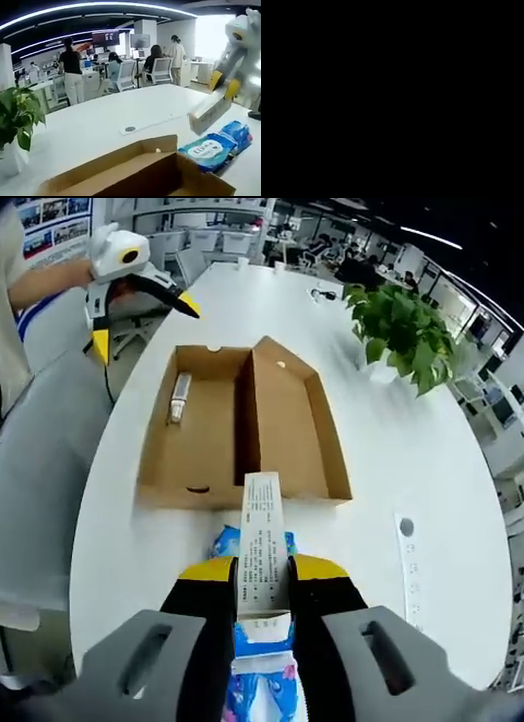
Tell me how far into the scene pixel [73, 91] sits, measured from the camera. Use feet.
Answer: 9.0 feet.
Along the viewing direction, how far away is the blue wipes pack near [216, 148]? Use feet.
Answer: 1.2 feet.
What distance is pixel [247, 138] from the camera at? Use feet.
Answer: 1.4 feet.
